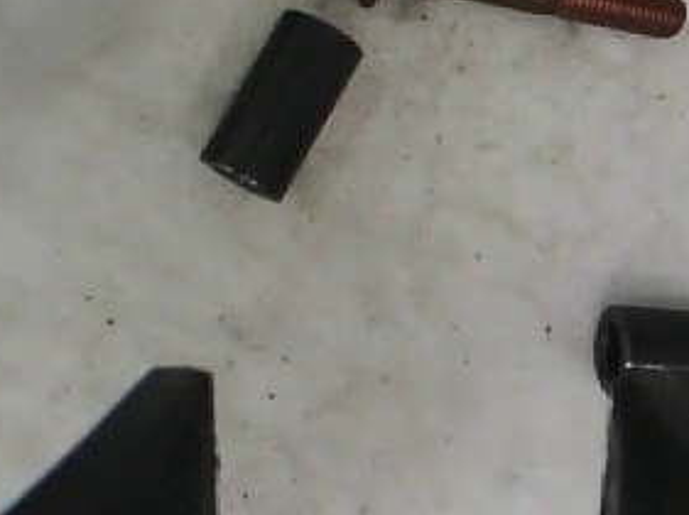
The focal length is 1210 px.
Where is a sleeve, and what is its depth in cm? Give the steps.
Pixel: (280, 104)
Edges: (236, 185), (328, 23)
Apparent size = √((328 - 236)² + (185 - 23)²) = 186 px
True size ≈ 3.5 cm
Depth = focal length · true size / apparent size = 1210 · 3.5 / 186 = 22.8 cm
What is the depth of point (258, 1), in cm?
23.9
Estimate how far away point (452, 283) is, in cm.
24.0
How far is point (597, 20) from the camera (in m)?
0.245
